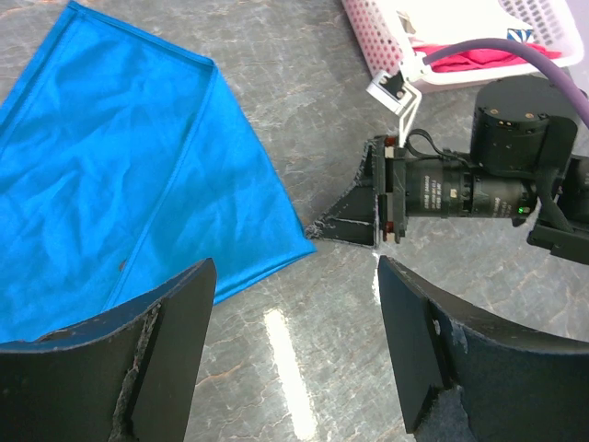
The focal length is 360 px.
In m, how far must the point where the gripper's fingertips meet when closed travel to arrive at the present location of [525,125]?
0.197

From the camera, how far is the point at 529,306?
1.675 ft

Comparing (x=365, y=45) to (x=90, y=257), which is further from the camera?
(x=365, y=45)

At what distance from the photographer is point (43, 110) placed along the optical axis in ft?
1.096

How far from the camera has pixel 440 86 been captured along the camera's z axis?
0.474 metres

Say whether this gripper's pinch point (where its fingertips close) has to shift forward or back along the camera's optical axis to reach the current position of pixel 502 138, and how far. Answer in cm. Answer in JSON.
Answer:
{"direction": "forward", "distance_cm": 10.6}

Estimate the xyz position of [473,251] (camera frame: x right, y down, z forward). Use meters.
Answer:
(0.239, 0.040, 0.494)

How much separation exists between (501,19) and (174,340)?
0.593 meters

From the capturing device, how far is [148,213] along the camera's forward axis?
0.349m

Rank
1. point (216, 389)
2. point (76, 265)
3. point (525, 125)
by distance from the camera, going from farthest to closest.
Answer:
point (216, 389) → point (76, 265) → point (525, 125)

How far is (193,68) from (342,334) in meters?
0.337

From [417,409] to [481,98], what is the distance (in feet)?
0.765

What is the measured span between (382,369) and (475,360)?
0.368 meters

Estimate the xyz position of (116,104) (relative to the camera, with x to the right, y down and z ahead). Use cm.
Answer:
(-18.4, -11.9, 36.0)

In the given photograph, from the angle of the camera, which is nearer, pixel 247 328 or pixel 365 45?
pixel 247 328

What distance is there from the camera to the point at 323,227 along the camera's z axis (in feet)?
1.206

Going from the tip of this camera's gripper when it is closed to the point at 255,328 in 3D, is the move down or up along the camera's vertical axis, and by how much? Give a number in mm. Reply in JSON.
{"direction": "down", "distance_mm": 88}

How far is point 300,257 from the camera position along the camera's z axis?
0.394 metres

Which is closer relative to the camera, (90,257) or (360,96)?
(90,257)

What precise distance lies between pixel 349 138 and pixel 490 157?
0.213 metres

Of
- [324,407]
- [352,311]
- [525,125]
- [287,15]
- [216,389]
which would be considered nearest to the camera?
[525,125]

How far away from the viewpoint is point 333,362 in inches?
15.15

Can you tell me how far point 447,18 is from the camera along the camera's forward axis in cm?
45.3

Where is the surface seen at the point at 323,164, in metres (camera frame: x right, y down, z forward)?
(0.029, -0.070, 0.437)

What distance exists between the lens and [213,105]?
1.308 ft

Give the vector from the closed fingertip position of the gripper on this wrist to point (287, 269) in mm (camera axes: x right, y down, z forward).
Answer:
(-11, 32, 240)

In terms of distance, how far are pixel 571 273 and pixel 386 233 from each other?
42.1 cm
